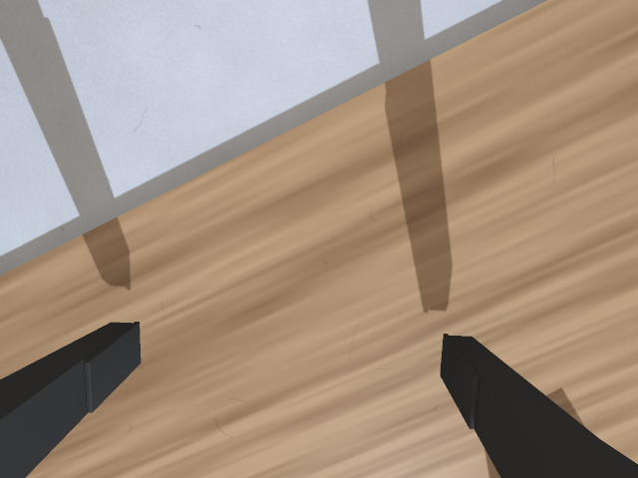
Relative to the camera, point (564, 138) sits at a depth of 0.128 meters.
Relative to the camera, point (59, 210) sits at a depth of 0.141 meters.
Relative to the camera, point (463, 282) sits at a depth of 0.138 meters.
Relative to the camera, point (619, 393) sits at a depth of 0.143 meters.
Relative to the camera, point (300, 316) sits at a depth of 0.142 meters.
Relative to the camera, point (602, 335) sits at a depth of 0.139 meters.
